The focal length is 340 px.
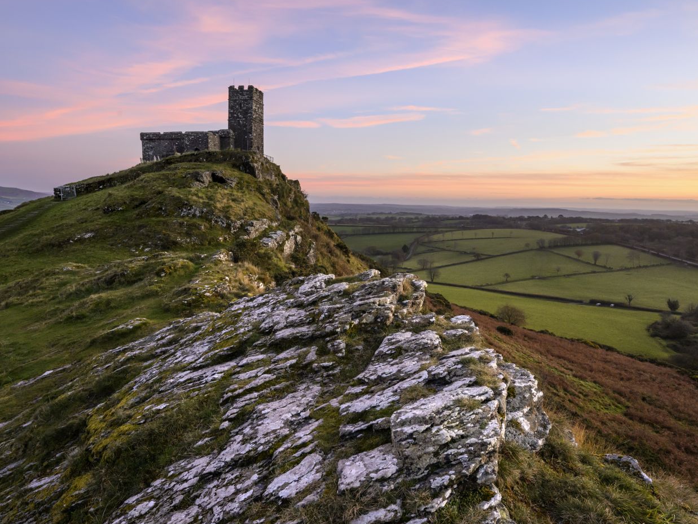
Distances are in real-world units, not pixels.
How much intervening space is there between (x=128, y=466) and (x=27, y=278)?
2409 centimetres

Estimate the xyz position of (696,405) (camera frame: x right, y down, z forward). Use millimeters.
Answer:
(30986, 12749, 31405)

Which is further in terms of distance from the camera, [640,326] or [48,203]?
[640,326]

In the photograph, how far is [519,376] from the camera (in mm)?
7621

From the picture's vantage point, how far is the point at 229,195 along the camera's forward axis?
34055 millimetres

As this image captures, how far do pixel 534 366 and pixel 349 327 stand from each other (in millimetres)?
31084

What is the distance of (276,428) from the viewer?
6497mm

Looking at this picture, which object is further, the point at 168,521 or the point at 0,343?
the point at 0,343

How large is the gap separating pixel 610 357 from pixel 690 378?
7166mm

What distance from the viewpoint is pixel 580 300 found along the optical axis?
3024 inches

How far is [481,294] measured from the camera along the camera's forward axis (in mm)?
79232

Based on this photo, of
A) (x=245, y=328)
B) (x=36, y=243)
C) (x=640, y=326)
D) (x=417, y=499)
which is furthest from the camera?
(x=640, y=326)

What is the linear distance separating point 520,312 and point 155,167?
60.8 meters

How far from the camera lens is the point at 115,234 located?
93.4 feet

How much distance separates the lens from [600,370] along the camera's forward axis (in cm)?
3774

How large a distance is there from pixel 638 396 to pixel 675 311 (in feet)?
176

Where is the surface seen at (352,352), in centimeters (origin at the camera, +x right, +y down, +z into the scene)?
(9, 225, 862)

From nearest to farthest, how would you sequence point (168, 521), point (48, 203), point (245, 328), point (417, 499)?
point (417, 499) → point (168, 521) → point (245, 328) → point (48, 203)

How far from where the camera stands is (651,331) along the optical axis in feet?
191

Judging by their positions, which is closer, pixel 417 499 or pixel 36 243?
pixel 417 499

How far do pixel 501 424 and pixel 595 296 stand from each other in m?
90.2

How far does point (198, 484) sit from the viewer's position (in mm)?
5844

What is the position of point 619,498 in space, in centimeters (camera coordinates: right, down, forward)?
(385, 337, 501)
